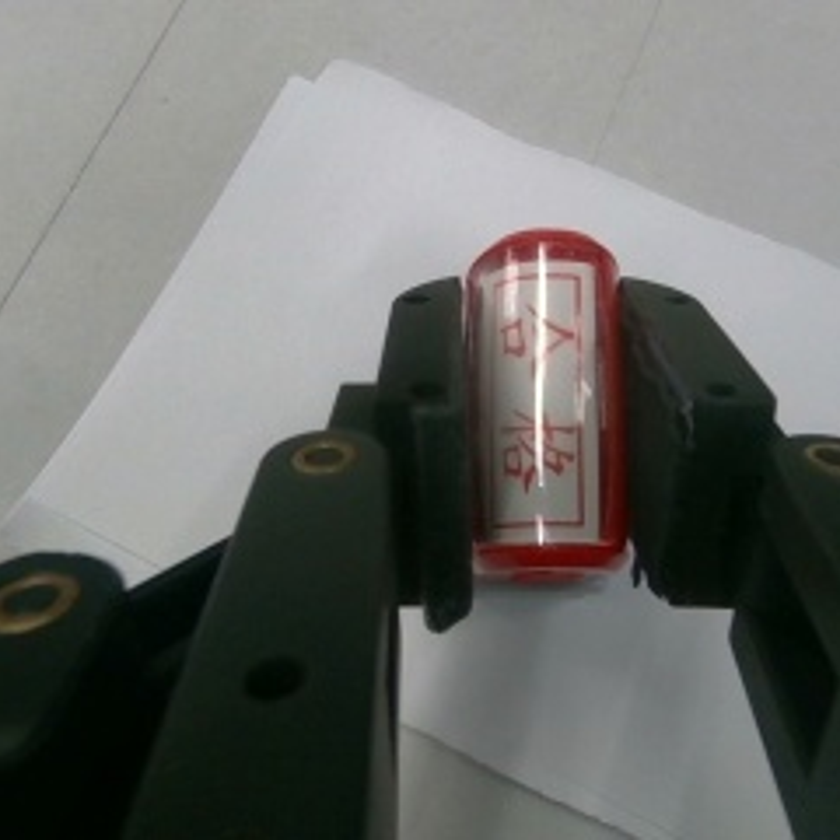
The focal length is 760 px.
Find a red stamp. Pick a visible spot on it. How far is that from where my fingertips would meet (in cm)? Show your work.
Where the fingertips would meet: pixel (520, 387), depth ≈ 10.8 cm
Red stamp: pixel (544, 411), depth ≈ 10.0 cm
Ahead = object depth - fingertip depth = 10.0 - 10.8 = -0.8 cm
Right of the fingertips ≈ 0.3 cm
Down from the fingertips ≈ 0.3 cm
Distance = √(ahead² + right² + down²) = √((-0.8)² + 0.3² + 0.3²) = 0.9 cm
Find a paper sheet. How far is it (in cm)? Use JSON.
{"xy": [796, 351], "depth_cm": 13.9}
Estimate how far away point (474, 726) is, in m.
0.122
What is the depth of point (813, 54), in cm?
15.5
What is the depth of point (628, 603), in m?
0.127
